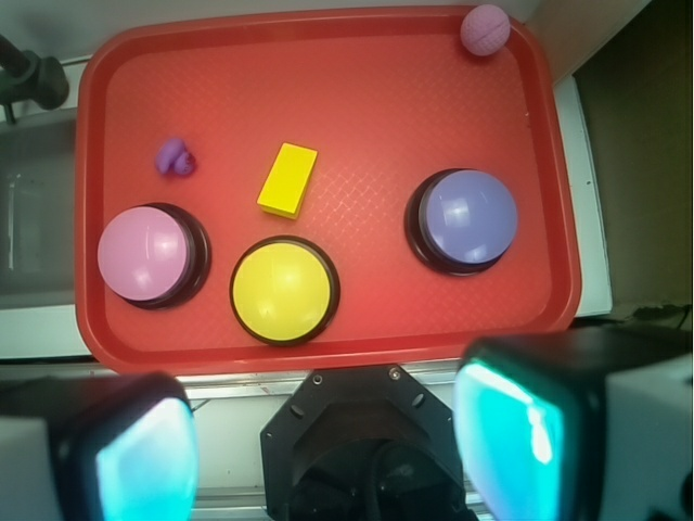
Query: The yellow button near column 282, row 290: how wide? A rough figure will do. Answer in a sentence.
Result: A grasp on the yellow button near column 282, row 290 requires a jaw opening of about 8 centimetres.
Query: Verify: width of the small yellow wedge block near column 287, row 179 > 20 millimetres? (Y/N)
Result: Y
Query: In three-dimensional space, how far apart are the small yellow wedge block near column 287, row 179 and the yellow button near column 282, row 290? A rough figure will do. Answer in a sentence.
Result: distance from the small yellow wedge block near column 287, row 179 to the yellow button near column 282, row 290 is roughly 9 centimetres
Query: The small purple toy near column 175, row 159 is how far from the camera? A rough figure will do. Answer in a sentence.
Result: The estimated depth of the small purple toy near column 175, row 159 from the camera is 30 centimetres.
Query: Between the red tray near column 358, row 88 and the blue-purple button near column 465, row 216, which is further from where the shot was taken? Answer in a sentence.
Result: Looking at the blue-purple button near column 465, row 216 and the red tray near column 358, row 88, the one further back is the red tray.
